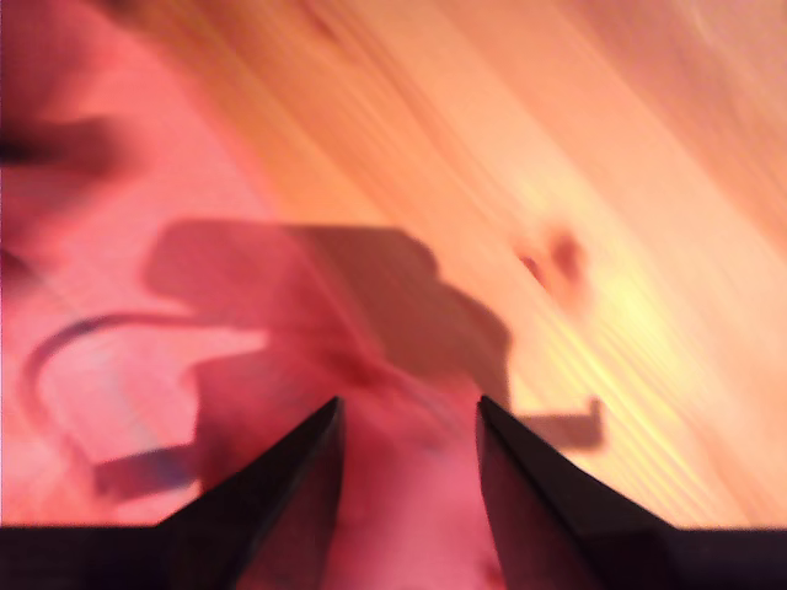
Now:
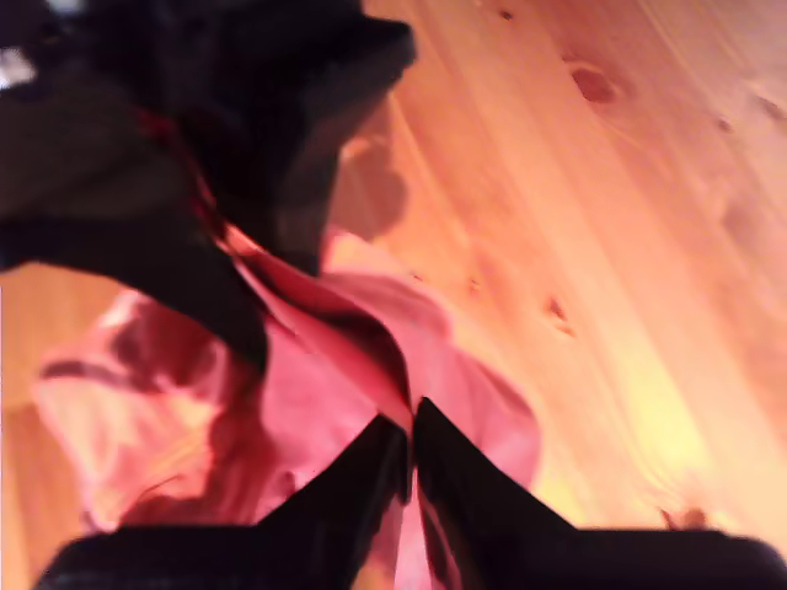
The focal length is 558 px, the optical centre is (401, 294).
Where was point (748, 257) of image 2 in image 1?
out of view
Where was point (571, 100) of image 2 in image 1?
out of view
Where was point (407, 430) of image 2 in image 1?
on the gripper
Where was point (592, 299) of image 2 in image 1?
out of view
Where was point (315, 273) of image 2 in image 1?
moved
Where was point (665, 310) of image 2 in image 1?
out of view
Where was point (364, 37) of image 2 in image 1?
moved
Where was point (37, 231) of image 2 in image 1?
moved
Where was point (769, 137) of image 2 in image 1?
out of view
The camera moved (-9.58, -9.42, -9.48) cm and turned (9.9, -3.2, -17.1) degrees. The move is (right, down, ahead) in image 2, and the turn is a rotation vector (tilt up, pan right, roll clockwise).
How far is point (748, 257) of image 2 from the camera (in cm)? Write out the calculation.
In image 1: out of view, so can't triangulate
Estimated depth ≈ 39.0 cm
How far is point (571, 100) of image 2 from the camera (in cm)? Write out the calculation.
In image 1: out of view, so can't triangulate
Estimated depth ≈ 42.2 cm
